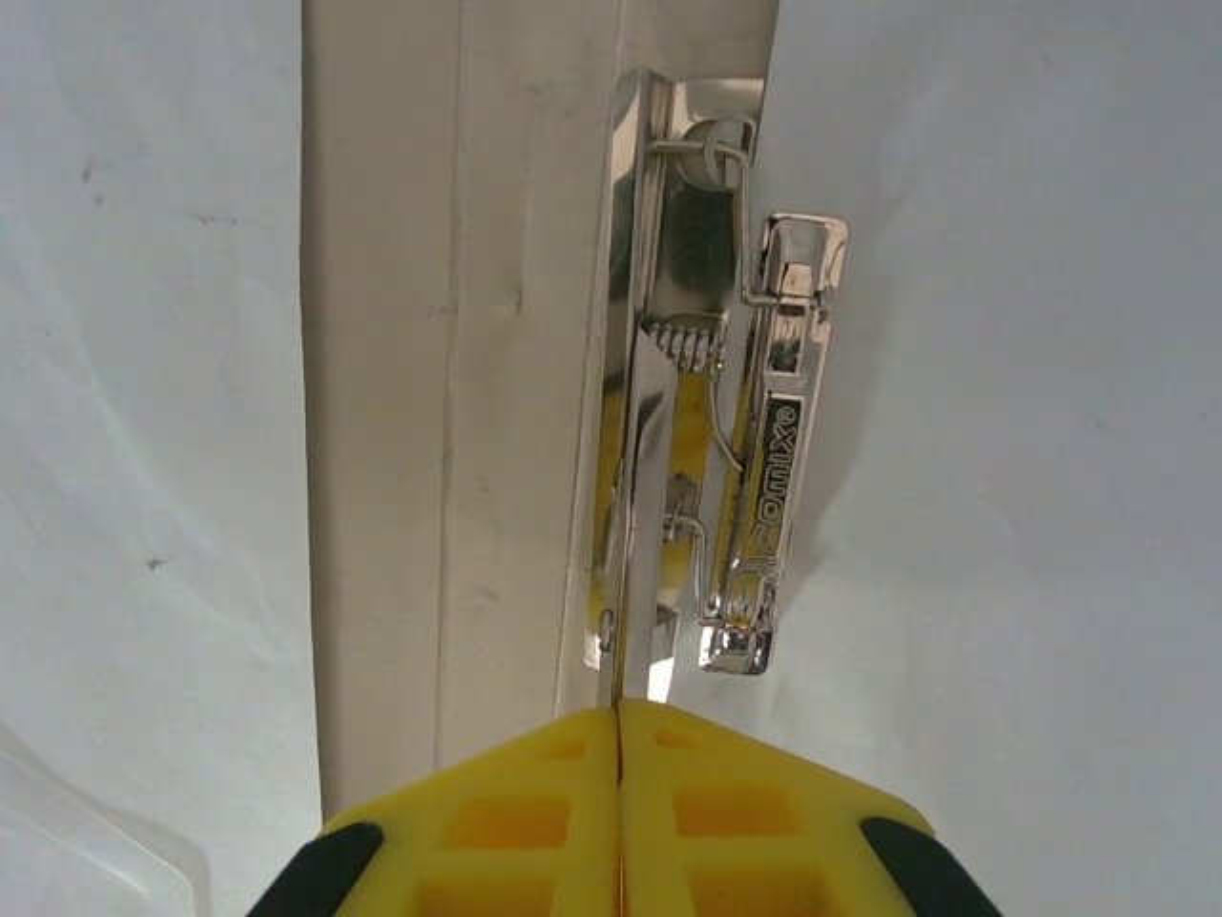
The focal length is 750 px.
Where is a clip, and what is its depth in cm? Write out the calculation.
Position in the image: (715, 342)
Opposite edges: (706, 670), (733, 80)
Size in the image = √((733 − 706)² + (670 − 80)²) = 591 px
Physical size ≈ 8.3 cm
Depth = focal length × physical size / size in the image = 750 × 8.3 / 591 = 10.5 cm
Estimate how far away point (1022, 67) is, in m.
0.089
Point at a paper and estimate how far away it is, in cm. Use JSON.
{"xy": [159, 774], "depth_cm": 13.0}
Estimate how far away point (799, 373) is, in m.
0.099
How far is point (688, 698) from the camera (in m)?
0.118
